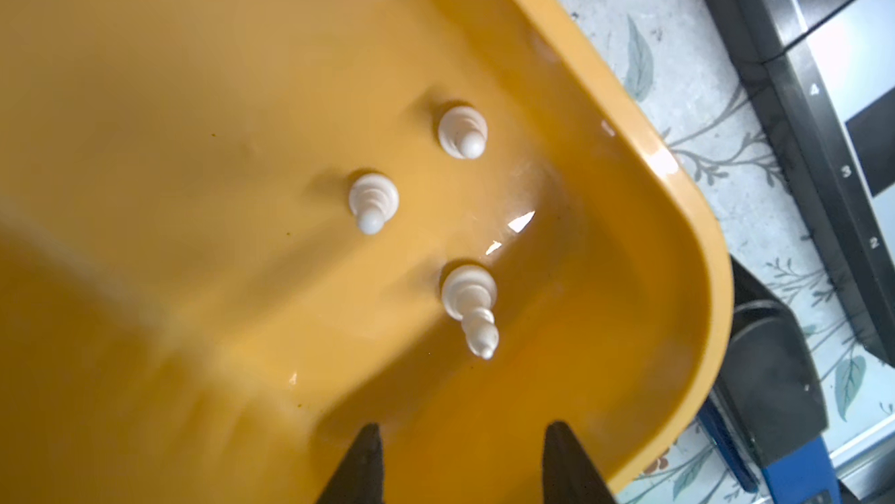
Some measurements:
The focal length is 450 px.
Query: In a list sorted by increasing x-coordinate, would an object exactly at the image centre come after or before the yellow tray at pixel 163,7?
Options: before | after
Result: after
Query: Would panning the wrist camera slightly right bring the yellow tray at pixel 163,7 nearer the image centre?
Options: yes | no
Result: no
